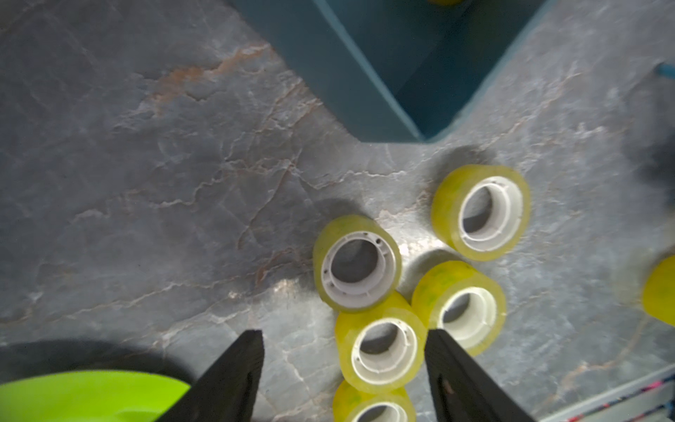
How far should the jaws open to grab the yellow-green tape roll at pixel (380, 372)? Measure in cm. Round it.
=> 5
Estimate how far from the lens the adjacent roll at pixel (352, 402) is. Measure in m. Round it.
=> 0.13
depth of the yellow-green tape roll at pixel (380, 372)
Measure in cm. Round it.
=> 13
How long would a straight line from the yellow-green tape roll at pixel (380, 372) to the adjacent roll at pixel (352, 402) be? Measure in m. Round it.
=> 0.02
